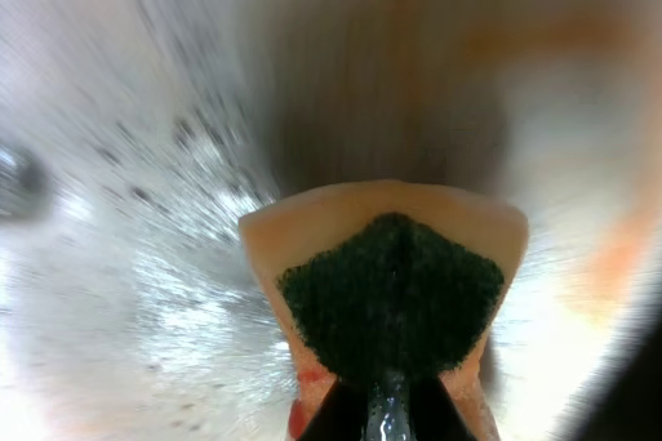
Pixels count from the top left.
Looking at the picture, what's the actual width of the green sponge seen at column 390, row 297? I need it in cm. Use a full sentence. The estimated width of the green sponge seen at column 390, row 297 is 3.8cm.
